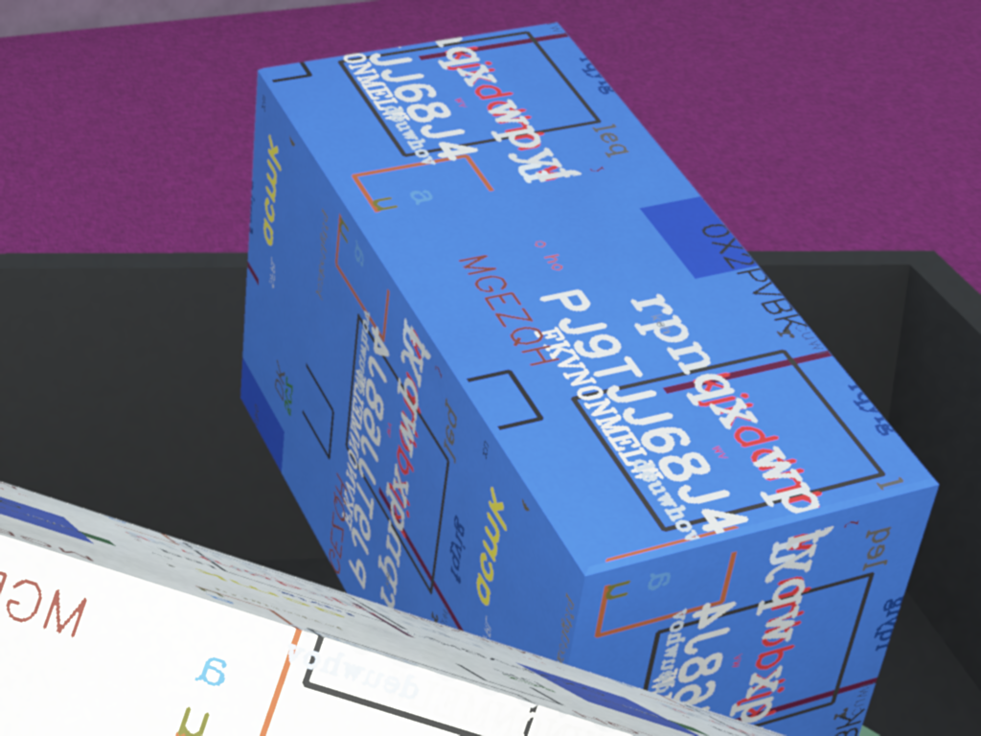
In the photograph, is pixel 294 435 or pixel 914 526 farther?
pixel 294 435

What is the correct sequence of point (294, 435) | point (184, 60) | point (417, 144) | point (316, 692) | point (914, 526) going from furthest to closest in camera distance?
point (184, 60), point (294, 435), point (417, 144), point (914, 526), point (316, 692)

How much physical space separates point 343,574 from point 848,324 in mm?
179

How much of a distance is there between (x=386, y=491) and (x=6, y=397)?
0.524 feet

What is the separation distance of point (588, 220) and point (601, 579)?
0.256 ft

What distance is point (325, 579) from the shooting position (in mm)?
533

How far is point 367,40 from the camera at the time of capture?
13.763 ft

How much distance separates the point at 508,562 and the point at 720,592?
31mm

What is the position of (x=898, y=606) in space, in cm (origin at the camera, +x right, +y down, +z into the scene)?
(6.2, 3.6, 35.3)

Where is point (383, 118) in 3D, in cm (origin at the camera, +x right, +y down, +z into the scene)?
(-1.8, -4.2, 39.1)

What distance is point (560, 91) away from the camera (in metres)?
0.403

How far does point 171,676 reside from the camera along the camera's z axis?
0.209 metres

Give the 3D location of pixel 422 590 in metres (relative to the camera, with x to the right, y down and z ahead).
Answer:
(-0.011, 0.036, 0.375)

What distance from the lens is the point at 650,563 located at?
0.320m

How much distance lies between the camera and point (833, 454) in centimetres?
33.8

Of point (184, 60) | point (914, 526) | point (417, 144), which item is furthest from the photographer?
point (184, 60)

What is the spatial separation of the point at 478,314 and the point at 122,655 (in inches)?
6.04

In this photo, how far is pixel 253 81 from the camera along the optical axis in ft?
12.785

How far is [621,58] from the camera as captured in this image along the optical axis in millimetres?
4191

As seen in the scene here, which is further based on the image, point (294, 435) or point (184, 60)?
point (184, 60)

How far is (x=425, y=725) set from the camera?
0.216 m

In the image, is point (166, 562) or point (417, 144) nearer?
point (166, 562)

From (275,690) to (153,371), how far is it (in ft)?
1.023
